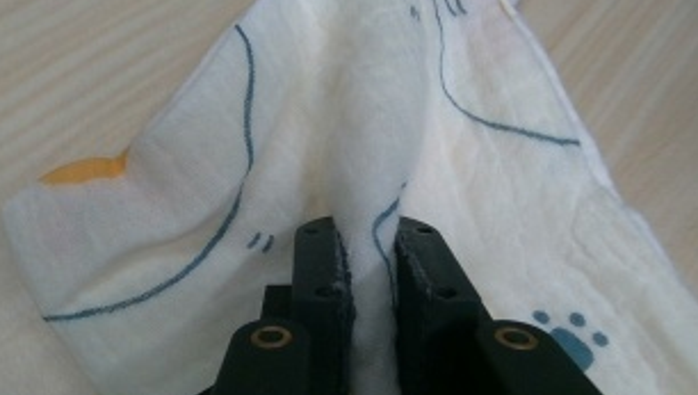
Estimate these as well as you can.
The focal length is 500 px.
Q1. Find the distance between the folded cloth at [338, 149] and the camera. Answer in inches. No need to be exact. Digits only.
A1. 4

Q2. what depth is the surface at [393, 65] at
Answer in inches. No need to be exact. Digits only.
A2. 4

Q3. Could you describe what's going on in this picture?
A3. A black two-jaw gripper is pinching a fold of thin white cloth. The cloth is printed with dark blue lines, a blue paw print and a patch of orange, and it lies over a pale surface with faint streaks like wood grain.

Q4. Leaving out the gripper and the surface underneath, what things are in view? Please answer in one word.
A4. Cloth

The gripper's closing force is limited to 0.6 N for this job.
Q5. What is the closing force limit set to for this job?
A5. The closing force limit is 0.6 N.

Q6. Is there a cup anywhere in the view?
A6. No, there is no cup in view.

